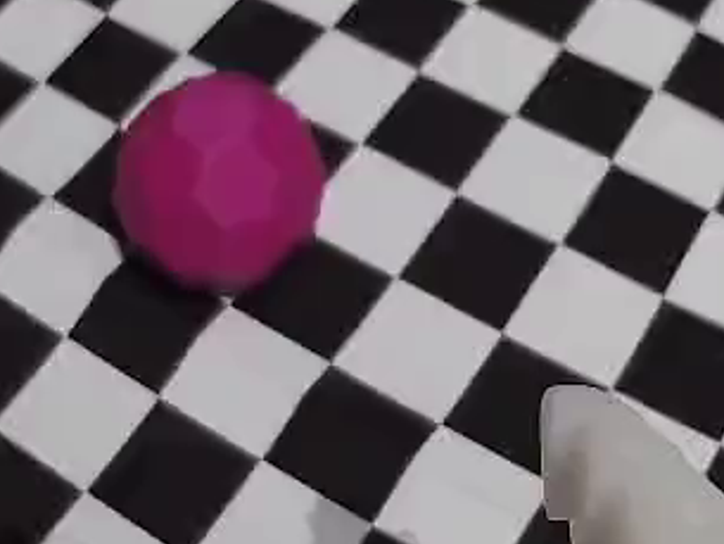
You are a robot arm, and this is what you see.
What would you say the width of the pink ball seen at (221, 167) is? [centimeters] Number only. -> 3.2
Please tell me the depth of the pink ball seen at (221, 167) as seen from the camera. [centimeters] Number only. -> 19.4
